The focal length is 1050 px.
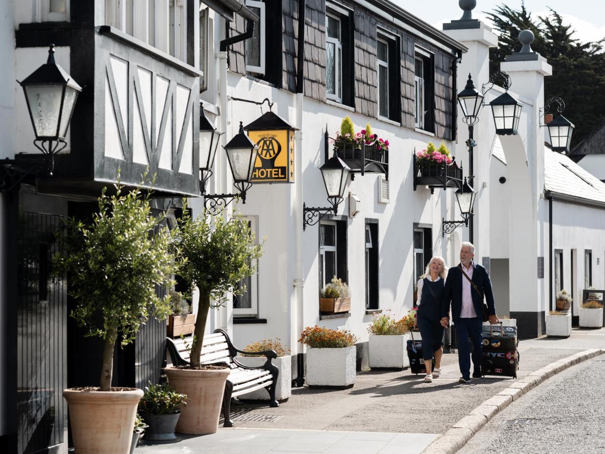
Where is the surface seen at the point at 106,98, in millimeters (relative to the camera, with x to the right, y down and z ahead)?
(-1503, -983, 8081)

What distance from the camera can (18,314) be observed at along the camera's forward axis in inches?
313

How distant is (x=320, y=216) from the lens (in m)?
15.4

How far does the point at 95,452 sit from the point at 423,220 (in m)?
13.2

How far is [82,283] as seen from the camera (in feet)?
26.5

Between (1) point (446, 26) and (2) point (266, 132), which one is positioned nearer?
(2) point (266, 132)

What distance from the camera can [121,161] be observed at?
329 inches

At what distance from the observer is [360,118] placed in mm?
17712

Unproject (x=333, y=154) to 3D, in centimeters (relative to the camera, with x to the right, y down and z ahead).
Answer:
(46, -107, 1563)

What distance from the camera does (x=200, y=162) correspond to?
1152 cm

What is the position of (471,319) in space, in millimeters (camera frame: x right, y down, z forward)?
(2348, 1280, 14601)

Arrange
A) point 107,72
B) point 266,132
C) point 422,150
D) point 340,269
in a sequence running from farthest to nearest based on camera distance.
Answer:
1. point 422,150
2. point 340,269
3. point 266,132
4. point 107,72

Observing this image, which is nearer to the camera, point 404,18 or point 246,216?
point 246,216

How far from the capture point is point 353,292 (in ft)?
56.7

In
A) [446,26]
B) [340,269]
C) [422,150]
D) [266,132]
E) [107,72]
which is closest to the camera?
[107,72]

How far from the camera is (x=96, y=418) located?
8.12 m

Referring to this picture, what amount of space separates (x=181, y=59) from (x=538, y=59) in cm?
2110

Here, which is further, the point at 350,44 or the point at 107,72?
the point at 350,44

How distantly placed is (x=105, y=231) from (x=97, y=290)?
0.45 meters

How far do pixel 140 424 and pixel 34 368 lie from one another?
1.14m

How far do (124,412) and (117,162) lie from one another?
1.95 m

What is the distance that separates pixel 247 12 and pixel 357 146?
4197 millimetres

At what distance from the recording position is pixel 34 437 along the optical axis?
8.25m
